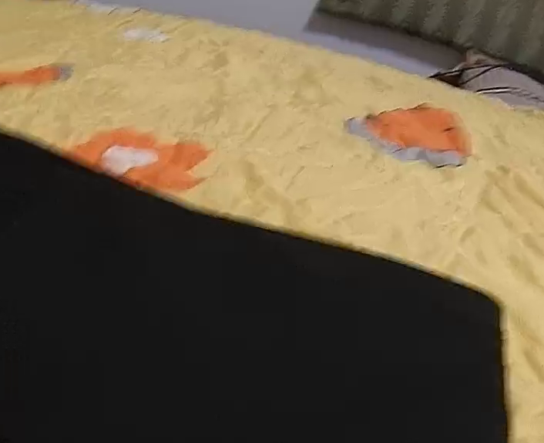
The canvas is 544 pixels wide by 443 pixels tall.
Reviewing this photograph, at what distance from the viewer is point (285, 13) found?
1403 mm

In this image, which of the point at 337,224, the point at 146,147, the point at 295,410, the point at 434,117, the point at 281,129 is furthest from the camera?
the point at 434,117

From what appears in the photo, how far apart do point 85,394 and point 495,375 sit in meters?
0.143

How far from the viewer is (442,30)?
1280 millimetres

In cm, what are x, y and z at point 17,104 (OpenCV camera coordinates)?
(-18.6, -9.0, 38.7)

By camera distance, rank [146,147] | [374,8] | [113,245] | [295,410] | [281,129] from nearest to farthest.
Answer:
[295,410] → [113,245] → [146,147] → [281,129] → [374,8]

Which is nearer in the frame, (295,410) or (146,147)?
(295,410)

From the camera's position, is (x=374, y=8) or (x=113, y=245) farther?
(x=374, y=8)

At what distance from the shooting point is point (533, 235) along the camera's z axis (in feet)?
1.119

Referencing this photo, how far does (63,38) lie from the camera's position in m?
0.587

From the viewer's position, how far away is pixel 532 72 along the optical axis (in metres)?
1.249

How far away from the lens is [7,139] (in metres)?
0.290

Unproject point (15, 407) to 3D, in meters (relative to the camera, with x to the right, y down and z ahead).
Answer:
(-0.074, 0.049, 0.145)

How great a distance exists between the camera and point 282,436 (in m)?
0.145

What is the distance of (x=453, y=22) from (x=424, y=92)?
2.424ft

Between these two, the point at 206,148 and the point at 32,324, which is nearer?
the point at 32,324

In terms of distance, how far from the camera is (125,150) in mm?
337

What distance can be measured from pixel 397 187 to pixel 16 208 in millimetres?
229

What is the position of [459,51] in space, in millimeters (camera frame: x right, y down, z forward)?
(434, -424, 1304)

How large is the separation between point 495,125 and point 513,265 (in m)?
0.330

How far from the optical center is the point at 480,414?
178 millimetres

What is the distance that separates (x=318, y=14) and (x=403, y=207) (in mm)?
1165
